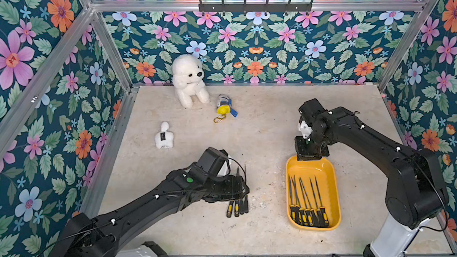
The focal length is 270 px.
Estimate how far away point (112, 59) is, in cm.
113.0
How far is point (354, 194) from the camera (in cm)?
91.3
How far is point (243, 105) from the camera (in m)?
1.16
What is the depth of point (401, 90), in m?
1.13
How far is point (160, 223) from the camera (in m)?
0.85
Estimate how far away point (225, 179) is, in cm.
75.4
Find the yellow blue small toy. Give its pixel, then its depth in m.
(223, 104), 1.096 m
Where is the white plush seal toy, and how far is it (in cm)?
(188, 73), 103.1 cm
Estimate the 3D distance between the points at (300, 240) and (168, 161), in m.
0.53
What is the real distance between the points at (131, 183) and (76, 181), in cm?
18.4
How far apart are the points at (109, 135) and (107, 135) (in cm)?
0.8
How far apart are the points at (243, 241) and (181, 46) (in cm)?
77.4
